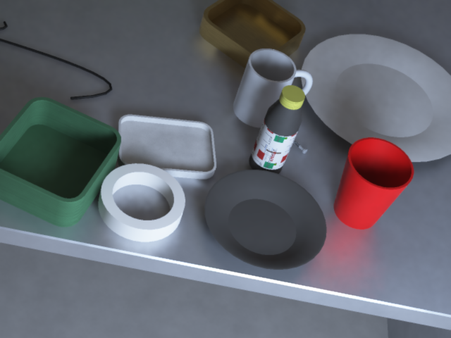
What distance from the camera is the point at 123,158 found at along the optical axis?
4.136 feet

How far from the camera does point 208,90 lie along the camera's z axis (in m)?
1.385

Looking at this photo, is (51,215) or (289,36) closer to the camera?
(51,215)

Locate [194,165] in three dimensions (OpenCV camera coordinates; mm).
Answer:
(-41, -5, 1281)

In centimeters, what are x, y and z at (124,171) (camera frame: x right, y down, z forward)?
(-12.5, 0.3, 121.8)

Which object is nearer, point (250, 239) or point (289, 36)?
point (250, 239)

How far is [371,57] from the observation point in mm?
1509

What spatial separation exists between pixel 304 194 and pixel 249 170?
0.077 meters

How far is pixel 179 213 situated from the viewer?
1194 mm

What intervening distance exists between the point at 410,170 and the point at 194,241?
11.25 inches

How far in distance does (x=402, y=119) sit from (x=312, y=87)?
0.458 feet

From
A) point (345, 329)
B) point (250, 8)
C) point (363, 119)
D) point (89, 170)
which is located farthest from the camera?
point (345, 329)

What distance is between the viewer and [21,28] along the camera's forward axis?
137.8 cm

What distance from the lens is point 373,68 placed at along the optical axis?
1.497 meters

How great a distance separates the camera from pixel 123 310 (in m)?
2.222

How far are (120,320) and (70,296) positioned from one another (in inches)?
4.85

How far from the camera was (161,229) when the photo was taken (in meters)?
1.175
